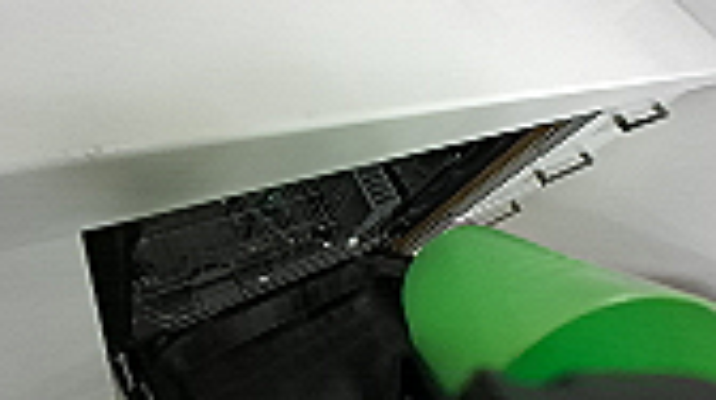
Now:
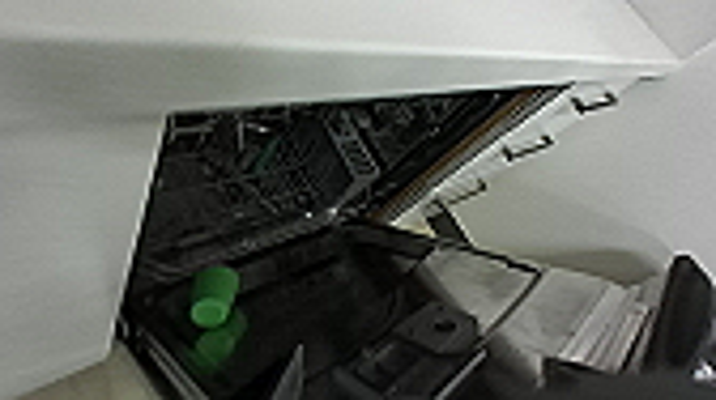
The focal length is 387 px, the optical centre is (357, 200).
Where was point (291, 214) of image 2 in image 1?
[309, 245]
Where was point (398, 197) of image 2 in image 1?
[419, 227]
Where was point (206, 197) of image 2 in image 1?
[219, 232]
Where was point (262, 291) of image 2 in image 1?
[274, 334]
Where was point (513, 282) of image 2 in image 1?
hidden
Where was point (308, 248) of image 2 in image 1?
[326, 284]
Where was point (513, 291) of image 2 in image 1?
hidden
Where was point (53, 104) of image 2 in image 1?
out of view
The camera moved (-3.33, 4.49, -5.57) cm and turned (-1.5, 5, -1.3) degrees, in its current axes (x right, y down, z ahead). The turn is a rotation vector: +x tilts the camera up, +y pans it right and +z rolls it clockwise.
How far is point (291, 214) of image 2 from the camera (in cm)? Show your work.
Same point in image 1: (309, 245)
Lens distortion: small
With the camera's turn undone = (309, 245) rotated by (1.5, -5, 1.3) degrees = (274, 234)
Disparity in y = 234 - 214 = 20 px
Pixels from centre = 234 - 200 = 34 px
Depth = (focal length * move down - pixels from centre * move ahead) / disparity = (387 * 4.49 - 34 * (-5.57)) / 20 = (1737.63 - (-189.38)) / 20 = 1927.01 / 20 = 96.4 cm
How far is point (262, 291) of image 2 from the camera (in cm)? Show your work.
Same point in image 1: (274, 334)
Lens distortion: small
With the camera's turn undone = (274, 334) rotated by (1.5, -5, 1.3) degrees = (236, 323)
Disparity in y = 323 - 291 = 32 px
Pixels from centre = 323 - 200 = 123 px
Depth = (focal length * move down - pixels from centre * move ahead) / disparity = (387 * 4.49 - 123 * (-5.57)) / 32 = (1737.63 - (-685.11)) / 32 = 2422.74 / 32 = 75.7 cm
